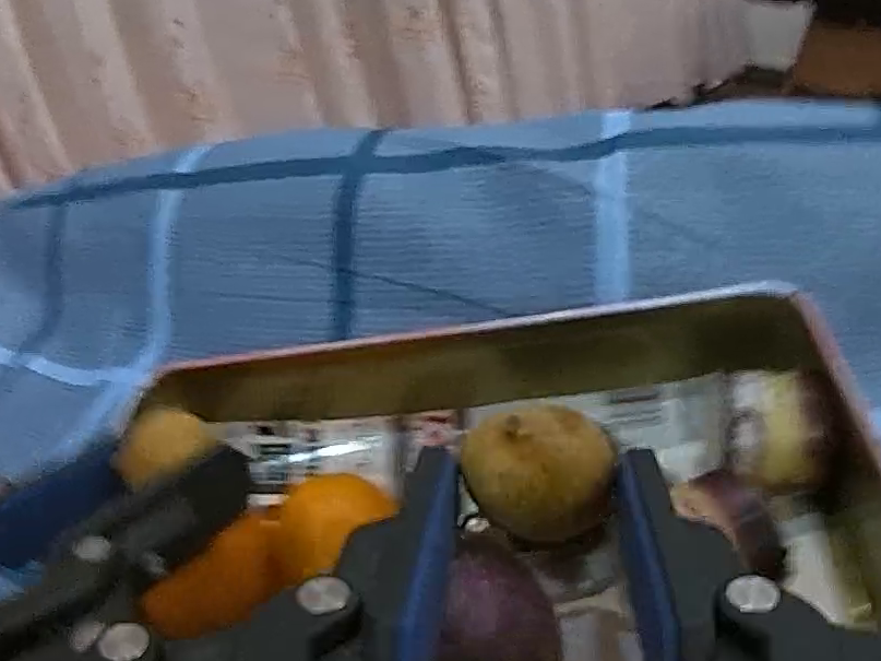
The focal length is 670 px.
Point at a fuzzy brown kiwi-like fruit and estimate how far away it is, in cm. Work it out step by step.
Location: (538, 463)
Edge pixels: (537, 404), (537, 544)
Apparent span = 544 − 404 = 140 px
Actual span ≈ 2.6 cm
Distance = focal length × actual span ÷ apparent span = 670 × 2.6 ÷ 140 = 12.4 cm
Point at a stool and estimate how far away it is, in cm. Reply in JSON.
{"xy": [848, 55], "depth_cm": 165.0}
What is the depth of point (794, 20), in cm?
214.7
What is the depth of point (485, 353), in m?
0.191
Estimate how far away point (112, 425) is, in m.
0.235
